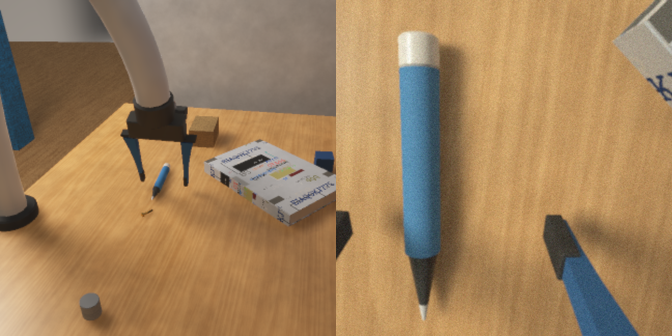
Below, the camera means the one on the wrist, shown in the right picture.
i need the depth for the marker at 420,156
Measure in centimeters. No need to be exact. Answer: Approx. 11 cm
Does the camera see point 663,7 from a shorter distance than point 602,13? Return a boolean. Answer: True
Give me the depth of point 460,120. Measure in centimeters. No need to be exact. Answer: Approx. 12 cm
